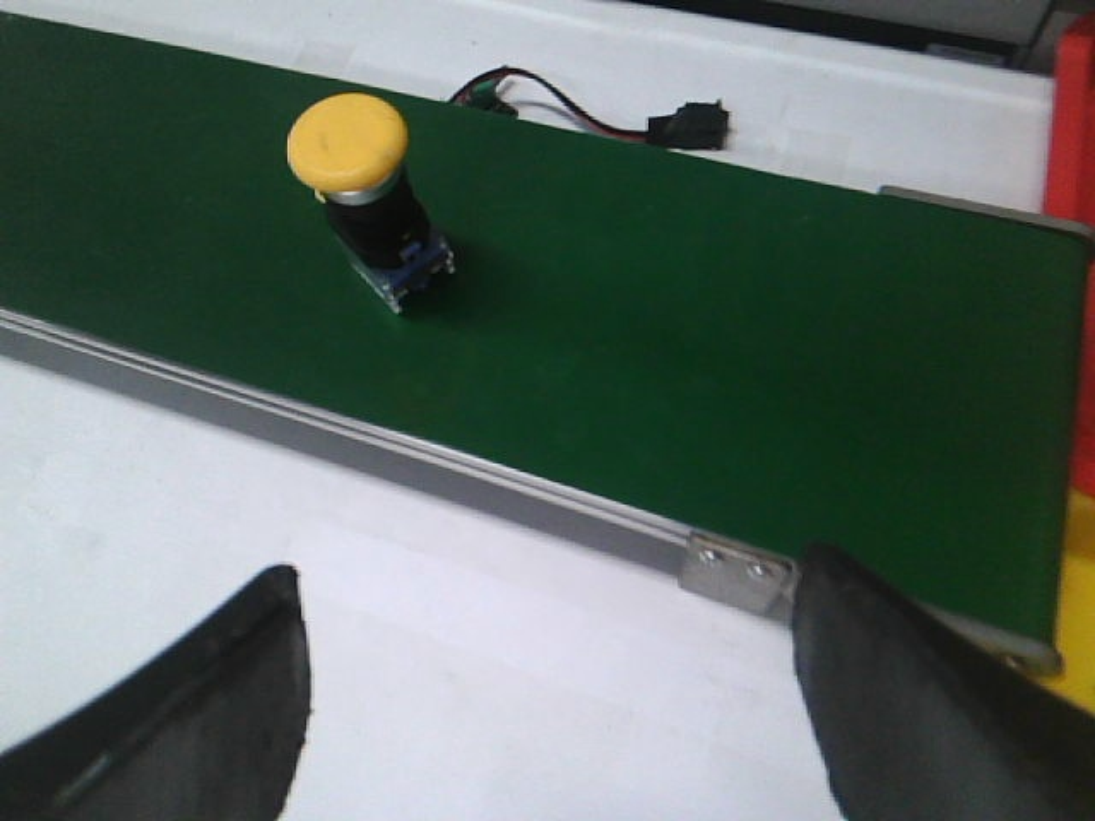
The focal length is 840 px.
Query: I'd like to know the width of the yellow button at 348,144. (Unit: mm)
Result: 34 millimeters
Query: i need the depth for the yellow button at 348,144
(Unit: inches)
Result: 9.6 inches
